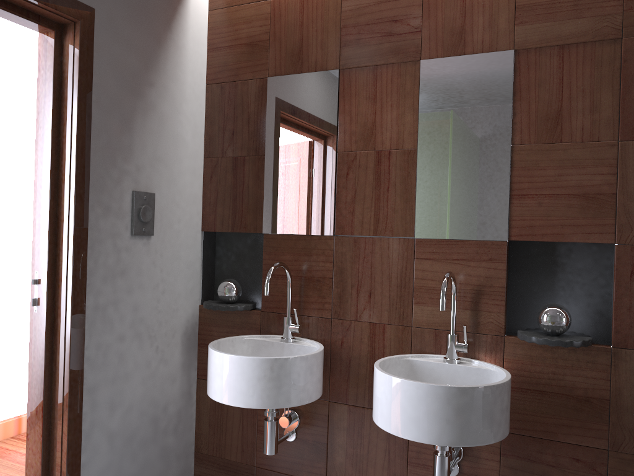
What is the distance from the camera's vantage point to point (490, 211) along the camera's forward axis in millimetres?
1850

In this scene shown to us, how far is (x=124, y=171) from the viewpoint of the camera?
197 centimetres

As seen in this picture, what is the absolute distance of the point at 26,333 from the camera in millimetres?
3392

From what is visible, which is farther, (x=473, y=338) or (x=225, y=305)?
(x=225, y=305)

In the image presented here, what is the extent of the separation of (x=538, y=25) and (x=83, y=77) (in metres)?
1.50

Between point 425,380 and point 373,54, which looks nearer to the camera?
point 425,380

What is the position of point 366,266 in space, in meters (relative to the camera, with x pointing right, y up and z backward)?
(0.18, -0.10, -2.05)

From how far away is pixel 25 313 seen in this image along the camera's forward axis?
3.38 metres

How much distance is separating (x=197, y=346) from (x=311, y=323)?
56 cm

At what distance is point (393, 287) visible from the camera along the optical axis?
2000mm

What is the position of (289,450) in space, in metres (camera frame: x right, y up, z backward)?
(-0.11, -0.84, -2.17)

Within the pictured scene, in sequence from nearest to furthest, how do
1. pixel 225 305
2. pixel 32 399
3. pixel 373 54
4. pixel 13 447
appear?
pixel 32 399 < pixel 373 54 < pixel 225 305 < pixel 13 447

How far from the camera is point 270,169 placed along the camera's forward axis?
2225mm

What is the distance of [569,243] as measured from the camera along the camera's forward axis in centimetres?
185

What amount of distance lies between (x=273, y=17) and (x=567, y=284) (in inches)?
59.6

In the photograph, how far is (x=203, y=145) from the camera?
2.37 metres

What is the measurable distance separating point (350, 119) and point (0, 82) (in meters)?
2.30

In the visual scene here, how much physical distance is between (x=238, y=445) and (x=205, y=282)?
2.30 ft

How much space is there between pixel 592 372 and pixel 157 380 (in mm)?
1557

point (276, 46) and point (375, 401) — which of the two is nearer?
point (375, 401)

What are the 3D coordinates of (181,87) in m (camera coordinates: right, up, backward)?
(-0.55, 0.61, -2.23)

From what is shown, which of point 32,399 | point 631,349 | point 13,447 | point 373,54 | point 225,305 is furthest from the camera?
point 13,447

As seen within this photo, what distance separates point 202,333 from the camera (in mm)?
2369
